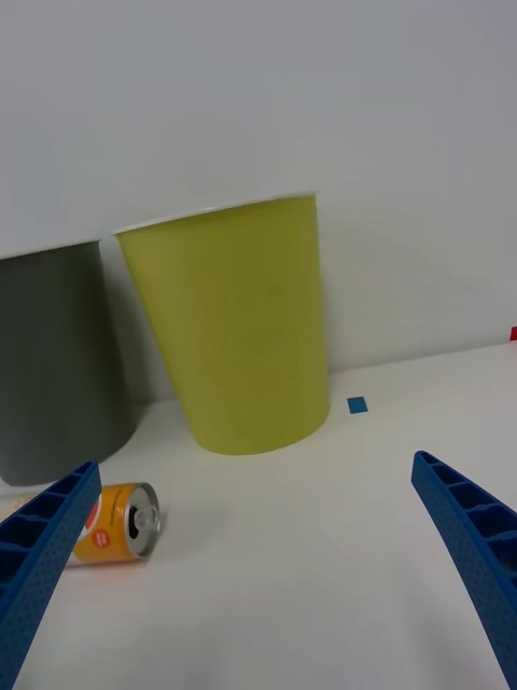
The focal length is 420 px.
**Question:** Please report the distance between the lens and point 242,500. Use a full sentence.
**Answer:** Measured from the camera, point 242,500 is 35 centimeters away.

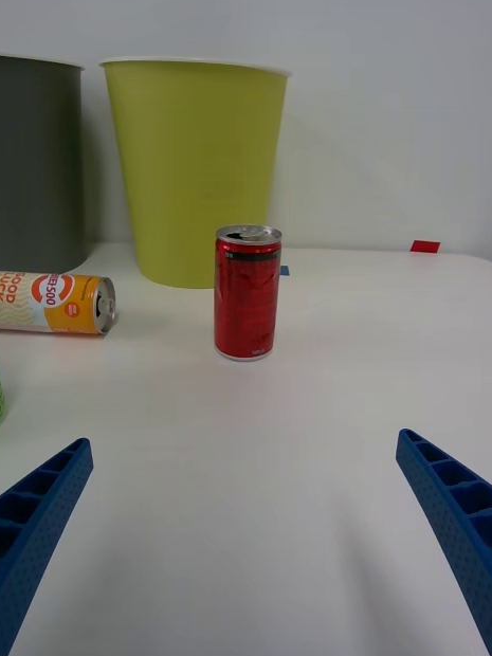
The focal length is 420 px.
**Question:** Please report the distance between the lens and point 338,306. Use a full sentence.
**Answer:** Measured from the camera, point 338,306 is 47 centimeters away.

